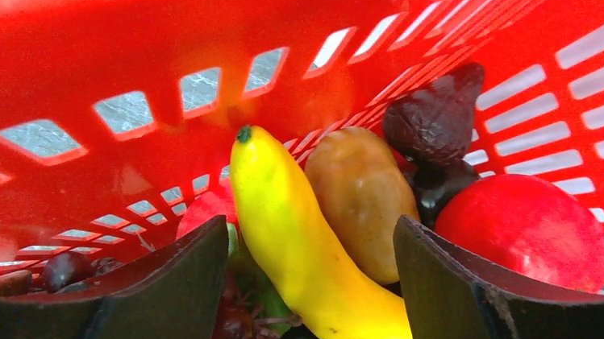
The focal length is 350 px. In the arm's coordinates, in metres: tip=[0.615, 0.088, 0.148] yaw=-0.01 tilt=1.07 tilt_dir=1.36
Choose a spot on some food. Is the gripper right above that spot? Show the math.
Food: pixel (352, 313)
Where the gripper would land: (310, 221)
Offset right in the picture: about 0.017 m
Offset up in the picture: about -0.039 m
Picture right, in the arm's axes = (cos(yaw), sin(yaw)) = (cos(-0.01), sin(-0.01)) = (1.000, -0.010)
Picture up, in the arm's axes = (-sin(yaw), cos(yaw)) = (0.010, 1.000)
Move = offset right * picture right + offset up * picture up = 0.017 * (1.000, -0.010) + (-0.039) * (0.010, 1.000) = (0.017, -0.039) m
Target = tip + move = (0.615, 0.088) + (0.017, -0.039) = (0.632, 0.049) m
Length of the move = sqrt(0.017^2 + (-0.039)^2) = 0.043 m
Lined up (within 0.02 m)? 0.043 >= 0.02, so no
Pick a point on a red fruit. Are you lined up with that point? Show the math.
Red fruit: pixel (511, 217)
Where the gripper would land: (310, 221)
Offset right in the picture: about 0.090 m
Offset up in the picture: about 0.002 m
Picture right, in the arm's axes = (cos(yaw), sin(yaw)) = (cos(-0.01), sin(-0.01)) = (1.000, -0.010)
Picture up, in the arm's axes = (-sin(yaw), cos(yaw)) = (0.010, 1.000)
Move = offset right * picture right + offset up * picture up = 0.090 * (1.000, -0.010) + 0.002 * (0.010, 1.000) = (0.090, 0.001) m
Target = tip + move = (0.615, 0.088) + (0.090, 0.001) = (0.705, 0.089) m
Length of the move = sqrt(0.090^2 + 0.001^2) = 0.090 m
Lined up (within 0.02 m)? 0.090 >= 0.02, so no
